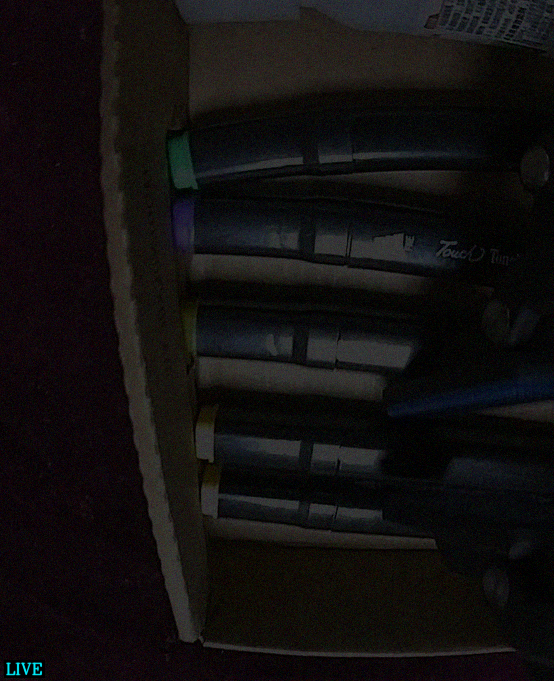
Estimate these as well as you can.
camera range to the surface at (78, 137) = 0.11 metres
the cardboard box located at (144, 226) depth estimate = 0.09 metres
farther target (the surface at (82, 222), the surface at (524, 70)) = The surface at (82, 222)
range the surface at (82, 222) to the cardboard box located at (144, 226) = 0.04 metres
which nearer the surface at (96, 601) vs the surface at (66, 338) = The surface at (66, 338)
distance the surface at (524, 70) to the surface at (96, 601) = 0.22 metres
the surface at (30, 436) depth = 0.14 metres
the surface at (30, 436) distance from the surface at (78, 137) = 0.09 metres
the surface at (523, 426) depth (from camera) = 0.13 metres
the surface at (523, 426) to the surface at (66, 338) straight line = 0.13 metres
